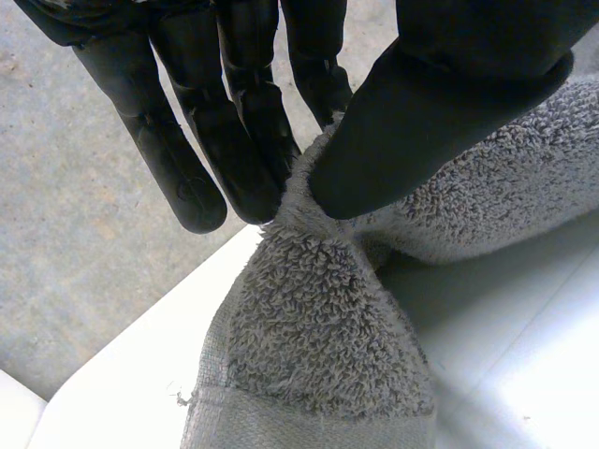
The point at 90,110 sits 0.566 m from the camera.
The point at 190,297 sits 0.565 m from the camera.
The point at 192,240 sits 0.655 m from the camera.
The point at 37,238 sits 0.564 m from the camera.
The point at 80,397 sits 0.516 m from the camera.
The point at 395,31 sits 0.748 m from the camera.
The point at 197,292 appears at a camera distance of 0.564 m.
